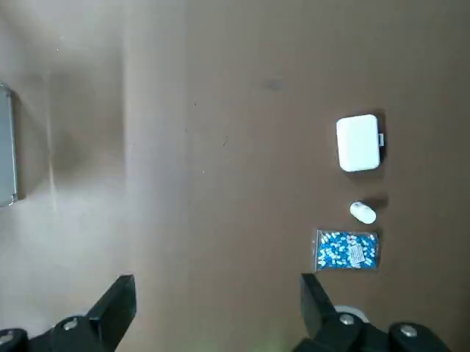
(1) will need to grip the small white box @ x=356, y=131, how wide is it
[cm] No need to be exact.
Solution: 8 centimeters
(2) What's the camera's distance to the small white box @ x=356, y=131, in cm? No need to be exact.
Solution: 56 centimeters
